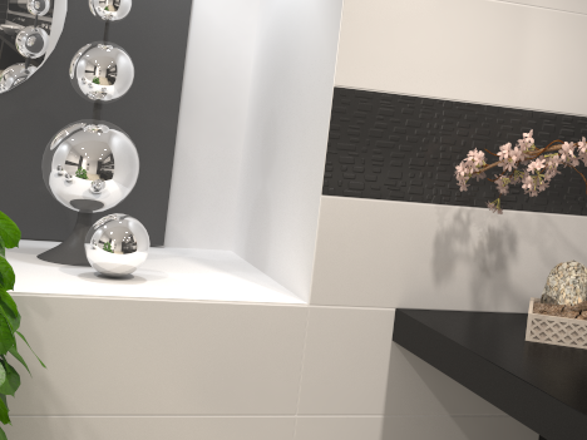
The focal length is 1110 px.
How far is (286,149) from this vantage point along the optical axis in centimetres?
316

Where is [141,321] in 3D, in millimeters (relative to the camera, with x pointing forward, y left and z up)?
(2751, 360, -238)

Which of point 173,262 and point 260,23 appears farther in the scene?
point 260,23

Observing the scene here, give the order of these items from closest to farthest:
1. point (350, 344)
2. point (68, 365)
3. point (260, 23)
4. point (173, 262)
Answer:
point (68, 365) < point (350, 344) < point (173, 262) < point (260, 23)

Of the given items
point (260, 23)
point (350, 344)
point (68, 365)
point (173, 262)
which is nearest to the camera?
point (68, 365)

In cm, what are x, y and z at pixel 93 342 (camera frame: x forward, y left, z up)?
(273, 47, -28)

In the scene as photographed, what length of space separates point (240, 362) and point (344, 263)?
36cm

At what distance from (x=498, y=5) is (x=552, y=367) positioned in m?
1.02

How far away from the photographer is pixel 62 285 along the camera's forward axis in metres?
2.80

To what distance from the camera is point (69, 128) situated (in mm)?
3109

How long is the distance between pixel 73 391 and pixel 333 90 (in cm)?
95

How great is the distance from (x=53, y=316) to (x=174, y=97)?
1043 mm

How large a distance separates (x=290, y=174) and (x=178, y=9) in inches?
29.3

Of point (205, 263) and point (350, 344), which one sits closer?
point (350, 344)

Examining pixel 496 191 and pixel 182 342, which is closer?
pixel 182 342

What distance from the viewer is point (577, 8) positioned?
117 inches

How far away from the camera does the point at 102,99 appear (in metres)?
3.12

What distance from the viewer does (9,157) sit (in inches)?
134

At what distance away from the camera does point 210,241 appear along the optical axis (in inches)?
144

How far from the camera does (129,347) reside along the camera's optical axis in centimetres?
275

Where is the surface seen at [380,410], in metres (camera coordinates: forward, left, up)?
(2.96, -0.23, -0.50)

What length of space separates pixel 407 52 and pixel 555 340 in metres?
0.82

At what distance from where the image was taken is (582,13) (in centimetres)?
298
